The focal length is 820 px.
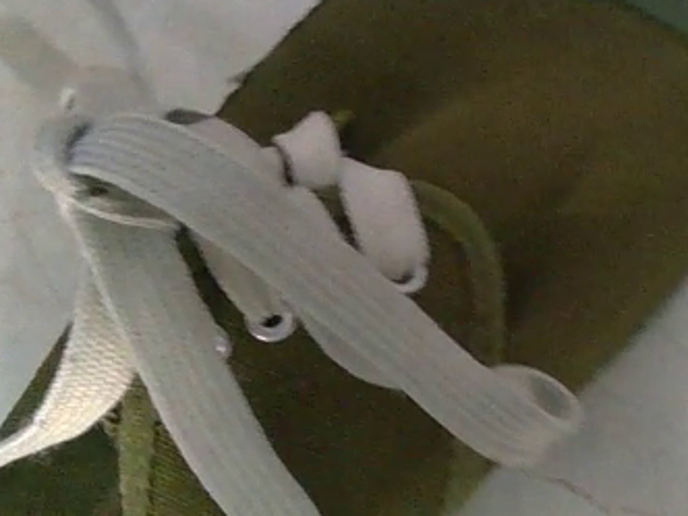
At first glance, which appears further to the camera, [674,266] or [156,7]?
[156,7]

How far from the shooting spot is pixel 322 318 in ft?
0.376

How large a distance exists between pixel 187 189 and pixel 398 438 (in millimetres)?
59

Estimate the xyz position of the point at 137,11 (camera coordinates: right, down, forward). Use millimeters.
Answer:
(-57, -69, 236)

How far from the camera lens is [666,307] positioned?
0.176 meters

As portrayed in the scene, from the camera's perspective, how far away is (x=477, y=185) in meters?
0.150

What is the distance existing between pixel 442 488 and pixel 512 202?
0.053m

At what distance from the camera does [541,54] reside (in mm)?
158

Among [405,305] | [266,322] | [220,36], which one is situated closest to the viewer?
[405,305]

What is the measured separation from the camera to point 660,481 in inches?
6.64

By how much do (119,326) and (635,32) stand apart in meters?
0.109

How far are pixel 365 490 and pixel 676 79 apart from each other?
0.310 feet

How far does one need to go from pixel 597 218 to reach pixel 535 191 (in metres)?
0.012

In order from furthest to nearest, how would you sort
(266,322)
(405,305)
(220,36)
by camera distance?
(220,36) → (266,322) → (405,305)

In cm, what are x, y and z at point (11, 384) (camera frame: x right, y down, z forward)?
(-8.5, 3.3, 22.2)

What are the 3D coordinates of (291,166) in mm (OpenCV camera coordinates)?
(-9, -16, 145)

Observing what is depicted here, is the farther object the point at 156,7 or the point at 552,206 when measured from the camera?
the point at 156,7

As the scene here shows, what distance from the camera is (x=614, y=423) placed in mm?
174

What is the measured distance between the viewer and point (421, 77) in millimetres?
165

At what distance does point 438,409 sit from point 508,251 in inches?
1.46

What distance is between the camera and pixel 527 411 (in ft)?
0.405

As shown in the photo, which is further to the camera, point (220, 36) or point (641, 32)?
point (220, 36)

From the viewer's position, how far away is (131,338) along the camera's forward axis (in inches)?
4.67
